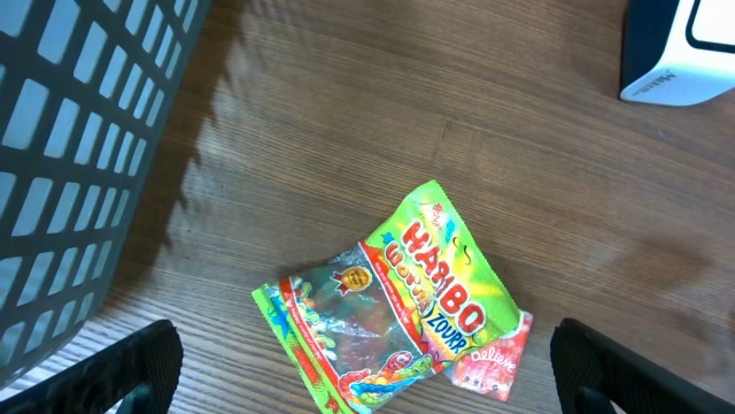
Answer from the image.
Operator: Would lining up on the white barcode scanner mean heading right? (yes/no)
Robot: yes
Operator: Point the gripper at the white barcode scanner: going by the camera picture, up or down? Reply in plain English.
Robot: That's a move up.
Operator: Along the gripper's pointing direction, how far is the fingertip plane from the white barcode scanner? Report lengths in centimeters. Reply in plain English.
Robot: About 26 cm, forward only.
